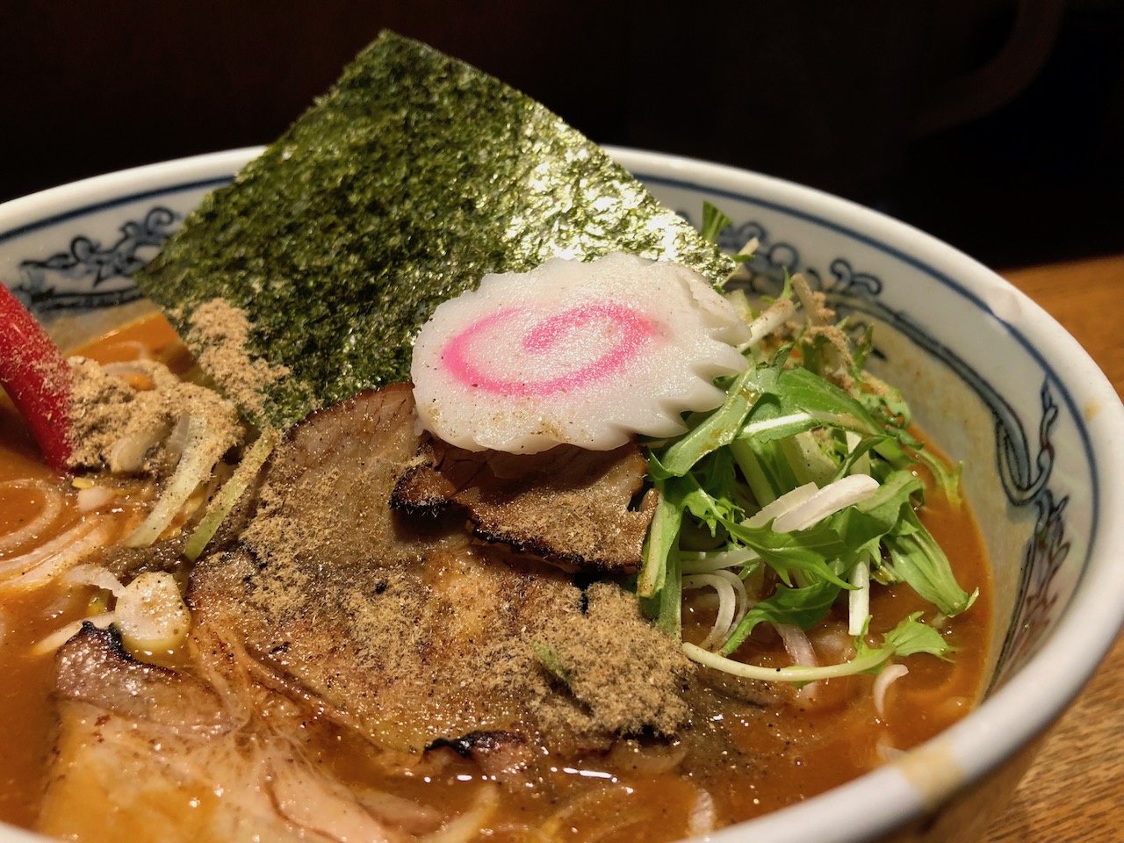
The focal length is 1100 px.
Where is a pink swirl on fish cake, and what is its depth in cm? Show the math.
Position in the image: (551, 343)
Edges: (445, 365), (659, 332)
Apparent size = sqrt((659 - 445)**2 + (365 - 332)**2) = 217 px
True size ~ 3.1 cm
Depth = focal length * true size / apparent size = 1100 * 3.1 / 217 = 15.7 cm
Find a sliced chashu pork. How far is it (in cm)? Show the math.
Position in the image: (421, 606)
Edges: (246, 529), (681, 724)
Apparent size = sqrt((681 - 246)**2 + (724 - 529)**2) = 477 px
True size ~ 6.6 cm
Depth = focal length * true size / apparent size = 1100 * 6.6 / 477 = 15.2 cm
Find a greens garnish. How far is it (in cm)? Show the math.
Position in the image: (802, 496)
Edges: (724, 216), (825, 674)
Apparent size = sqrt((825 - 724)**2 + (674 - 216)**2) = 469 px
True size ~ 6.9 cm
Depth = focal length * true size / apparent size = 1100 * 6.9 / 469 = 16.2 cm
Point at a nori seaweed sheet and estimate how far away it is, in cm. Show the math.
Position in the image: (398, 221)
Edges: (147, 293), (609, 159)
Apparent size = sqrt((609 - 147)**2 + (293 - 159)**2) = 481 px
True size ~ 8.6 cm
Depth = focal length * true size / apparent size = 1100 * 8.6 / 481 = 19.7 cm
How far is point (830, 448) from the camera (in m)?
0.172
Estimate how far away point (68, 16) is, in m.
0.231
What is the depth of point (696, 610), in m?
0.160
